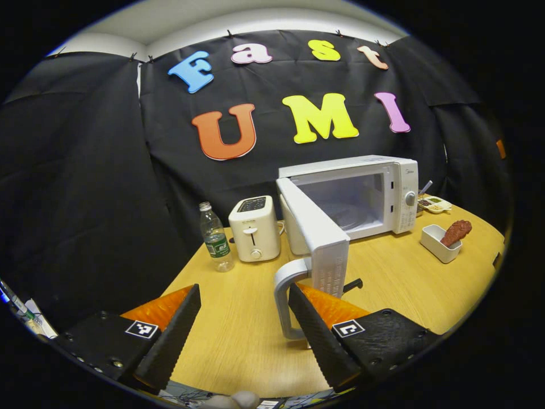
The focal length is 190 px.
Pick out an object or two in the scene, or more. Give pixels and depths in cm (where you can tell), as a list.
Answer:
- door handle [284, 301]: 15.3 cm
- water bottle [215, 238]
- small white dish [435, 243]
- white toaster [255, 227]: 44.2 cm
- white microwave [398, 187]: 39.5 cm

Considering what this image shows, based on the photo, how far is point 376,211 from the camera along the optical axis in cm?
49.0

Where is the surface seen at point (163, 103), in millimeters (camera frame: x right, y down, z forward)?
(-520, -583, 649)

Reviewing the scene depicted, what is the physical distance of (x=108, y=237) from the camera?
1.542ft

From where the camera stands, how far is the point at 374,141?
0.776m

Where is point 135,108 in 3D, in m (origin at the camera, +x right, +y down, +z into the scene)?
(-0.632, -0.539, 0.568)

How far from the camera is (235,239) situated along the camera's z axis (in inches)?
18.18

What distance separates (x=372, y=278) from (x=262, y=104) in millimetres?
851

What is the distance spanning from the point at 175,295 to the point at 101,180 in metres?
0.699

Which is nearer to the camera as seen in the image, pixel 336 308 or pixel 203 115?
pixel 336 308

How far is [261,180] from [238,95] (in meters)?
0.486

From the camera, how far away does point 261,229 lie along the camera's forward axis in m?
0.446

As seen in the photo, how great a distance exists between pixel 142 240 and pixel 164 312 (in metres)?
0.730

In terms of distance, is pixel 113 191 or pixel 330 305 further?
pixel 113 191

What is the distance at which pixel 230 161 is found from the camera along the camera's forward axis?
774 mm

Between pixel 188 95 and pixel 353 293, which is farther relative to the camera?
pixel 188 95

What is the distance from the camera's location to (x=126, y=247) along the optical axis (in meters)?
0.542

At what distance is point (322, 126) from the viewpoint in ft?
2.516
